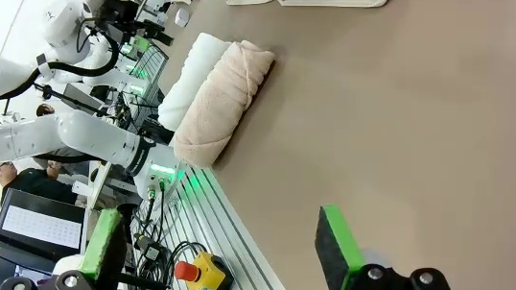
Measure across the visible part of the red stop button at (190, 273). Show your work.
Actual size: about 4.9 cm
Opposite edges: (175, 268), (199, 276)
Apparent size = sqrt((199 - 175)^2 + (276 - 268)^2) = 25 px
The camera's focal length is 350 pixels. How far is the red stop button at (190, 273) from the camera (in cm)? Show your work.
Depth = focal length * actual size / apparent size = 350 * 4.9 / 25 = 68.6 cm
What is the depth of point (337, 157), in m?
0.357
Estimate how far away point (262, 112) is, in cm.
52.2
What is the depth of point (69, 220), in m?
1.250
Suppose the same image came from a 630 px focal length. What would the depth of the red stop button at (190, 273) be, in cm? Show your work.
Depth = focal length * actual size / apparent size = 630 * 4.9 / 25 = 123.5 cm
